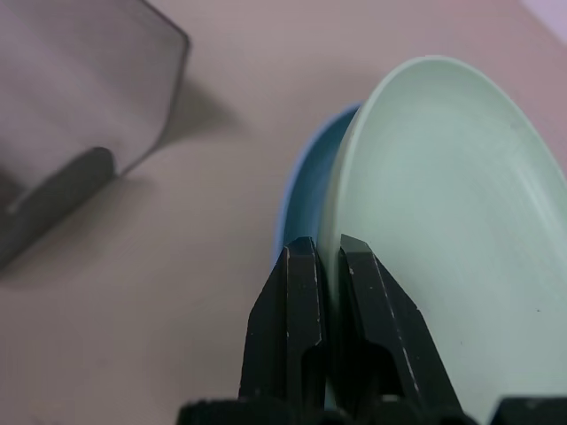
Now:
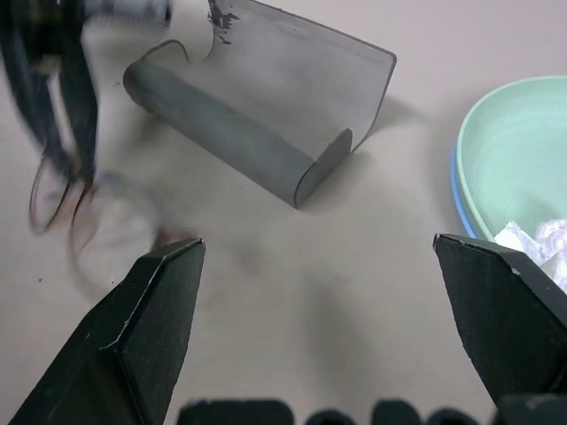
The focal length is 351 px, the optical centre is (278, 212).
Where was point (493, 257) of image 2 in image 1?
on the gripper
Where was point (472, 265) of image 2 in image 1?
on the gripper
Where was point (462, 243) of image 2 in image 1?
on the gripper
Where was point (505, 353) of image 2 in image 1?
on the gripper
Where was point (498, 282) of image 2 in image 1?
on the gripper
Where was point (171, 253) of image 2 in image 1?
on the gripper
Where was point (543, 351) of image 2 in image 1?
on the gripper
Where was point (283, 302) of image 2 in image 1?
out of view
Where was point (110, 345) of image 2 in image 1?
on the gripper
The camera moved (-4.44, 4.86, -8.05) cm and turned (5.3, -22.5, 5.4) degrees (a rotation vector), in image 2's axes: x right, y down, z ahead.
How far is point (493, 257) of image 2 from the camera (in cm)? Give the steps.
Same point in image 1: it moves with the camera, so can't triangulate
Depth ~ 7.5 cm
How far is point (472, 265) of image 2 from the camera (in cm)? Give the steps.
Same point in image 1: it moves with the camera, so can't triangulate
Depth ~ 8.2 cm
